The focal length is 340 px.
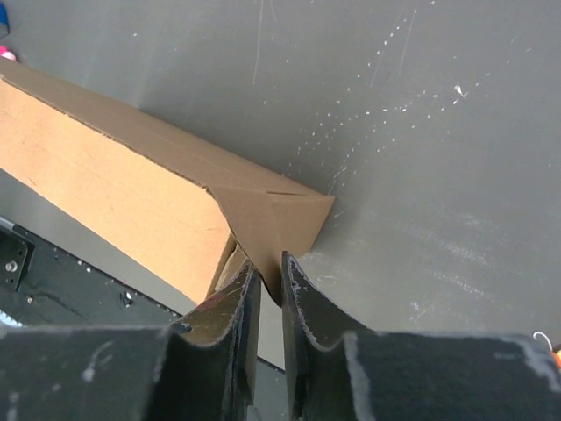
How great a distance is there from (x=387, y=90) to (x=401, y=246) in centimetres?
14.7

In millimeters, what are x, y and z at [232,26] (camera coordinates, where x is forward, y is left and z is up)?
(374, 52, 205)

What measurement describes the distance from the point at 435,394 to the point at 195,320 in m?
0.060

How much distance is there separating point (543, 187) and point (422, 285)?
129mm

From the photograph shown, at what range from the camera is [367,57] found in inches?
13.01

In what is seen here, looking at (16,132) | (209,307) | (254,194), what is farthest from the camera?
(16,132)

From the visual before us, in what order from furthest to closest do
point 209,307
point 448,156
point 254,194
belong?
point 448,156
point 254,194
point 209,307

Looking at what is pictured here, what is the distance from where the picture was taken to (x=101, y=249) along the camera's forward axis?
421 millimetres

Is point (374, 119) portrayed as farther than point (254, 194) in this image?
Yes

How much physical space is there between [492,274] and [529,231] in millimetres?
46

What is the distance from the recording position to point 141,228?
0.587 ft

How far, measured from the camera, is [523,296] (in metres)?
0.287

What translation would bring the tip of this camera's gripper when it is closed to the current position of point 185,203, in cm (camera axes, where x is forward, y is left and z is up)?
(1.8, 4.2, 2.5)

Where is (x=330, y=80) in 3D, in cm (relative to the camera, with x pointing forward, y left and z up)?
(34.1, -4.9, 13.3)

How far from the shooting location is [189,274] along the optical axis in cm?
17.0

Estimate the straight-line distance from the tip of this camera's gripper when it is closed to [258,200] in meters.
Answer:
0.030

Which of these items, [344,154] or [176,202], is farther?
[344,154]

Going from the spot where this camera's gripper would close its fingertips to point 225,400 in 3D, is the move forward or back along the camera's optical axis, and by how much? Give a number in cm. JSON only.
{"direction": "back", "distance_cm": 9.1}

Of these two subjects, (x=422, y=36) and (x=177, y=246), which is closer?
(x=177, y=246)

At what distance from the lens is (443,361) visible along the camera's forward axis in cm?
3.2

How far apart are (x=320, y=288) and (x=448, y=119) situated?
197 mm

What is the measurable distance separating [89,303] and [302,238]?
0.302m

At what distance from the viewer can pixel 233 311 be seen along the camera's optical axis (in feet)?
0.278

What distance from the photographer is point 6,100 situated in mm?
214

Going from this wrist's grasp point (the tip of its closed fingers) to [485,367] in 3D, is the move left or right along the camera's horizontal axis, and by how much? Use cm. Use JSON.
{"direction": "right", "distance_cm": 2.3}

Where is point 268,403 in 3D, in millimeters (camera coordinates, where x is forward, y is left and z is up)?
(350, 12, -194)

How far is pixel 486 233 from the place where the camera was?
29.7cm
